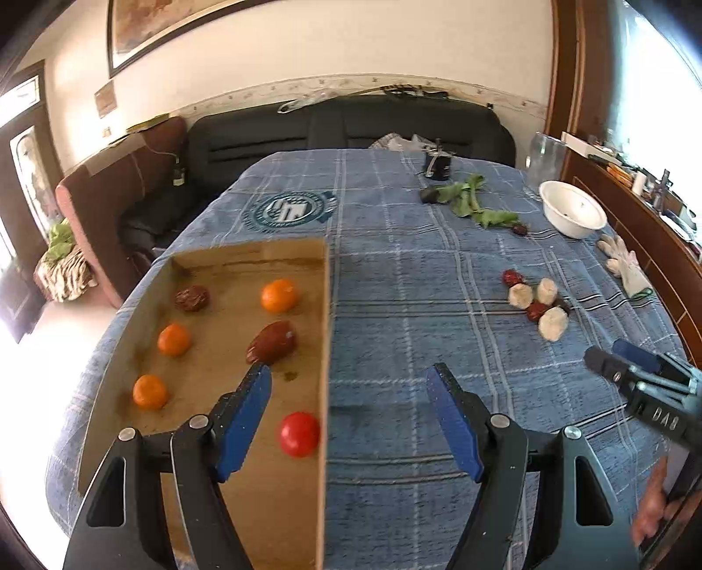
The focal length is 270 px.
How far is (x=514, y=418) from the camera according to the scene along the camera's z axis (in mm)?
177

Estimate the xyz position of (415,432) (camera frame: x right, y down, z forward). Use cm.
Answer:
(4.9, 10.3, 18.0)

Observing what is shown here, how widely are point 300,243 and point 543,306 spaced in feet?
0.917

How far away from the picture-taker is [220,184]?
131.5 centimetres

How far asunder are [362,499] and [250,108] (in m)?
1.669

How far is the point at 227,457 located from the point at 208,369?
17.6cm

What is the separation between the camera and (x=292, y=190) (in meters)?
0.472

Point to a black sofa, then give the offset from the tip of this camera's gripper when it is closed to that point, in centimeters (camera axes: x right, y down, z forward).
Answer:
(351,132), offset (1.0, -82.8, 101.3)

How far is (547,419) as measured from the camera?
16.9 centimetres

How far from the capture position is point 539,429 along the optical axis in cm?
16.5

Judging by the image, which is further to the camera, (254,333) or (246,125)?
(246,125)

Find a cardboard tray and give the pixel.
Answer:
[323, 334]

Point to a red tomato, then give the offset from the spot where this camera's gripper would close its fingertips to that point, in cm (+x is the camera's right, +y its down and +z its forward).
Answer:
(299, 433), offset (-3.2, 5.4, 2.5)

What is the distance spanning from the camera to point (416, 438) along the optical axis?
0.577 ft

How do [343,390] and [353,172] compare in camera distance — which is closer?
[343,390]

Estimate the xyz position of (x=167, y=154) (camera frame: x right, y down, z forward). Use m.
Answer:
(-1.090, -0.844, 1.176)

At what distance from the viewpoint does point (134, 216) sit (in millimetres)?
1016

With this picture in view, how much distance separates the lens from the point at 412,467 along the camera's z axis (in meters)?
0.160

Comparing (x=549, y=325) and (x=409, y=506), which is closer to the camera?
(x=409, y=506)

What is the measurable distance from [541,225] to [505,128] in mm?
1119
